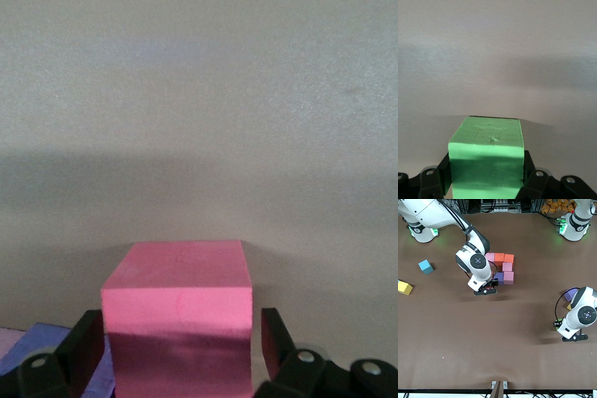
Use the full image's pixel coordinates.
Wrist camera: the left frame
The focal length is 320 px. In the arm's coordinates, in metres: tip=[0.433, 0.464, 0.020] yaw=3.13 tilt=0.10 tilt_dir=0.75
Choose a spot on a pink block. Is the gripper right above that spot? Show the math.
Pink block: pixel (178, 328)
Going straight down, the gripper lands at: (183, 317)
Gap right in the image ~ 0.004 m
Gap up in the image ~ 0.018 m, after correcting for the viewing angle (in raw pixels, the point is below the landing spot)
Image right, in the arm's axes = (cos(yaw), sin(yaw)) = (cos(3.13), sin(3.13)) = (-1.000, 0.012)
Image up, in the arm's axes = (-sin(yaw), cos(yaw)) = (-0.012, -1.000)
Move = gap right * image right + gap up * image up = 0.004 * (-1.000, 0.012) + 0.018 * (-0.012, -1.000) = (-0.004, -0.018) m
New position = tip + move = (0.433, 0.464) + (-0.004, -0.018) = (0.429, 0.446) m
Length of the move = sqrt((-0.004)**2 + (-0.018)**2) = 0.018 m
Lined up (within 0.02 m)? 0.018 < 0.02, so yes
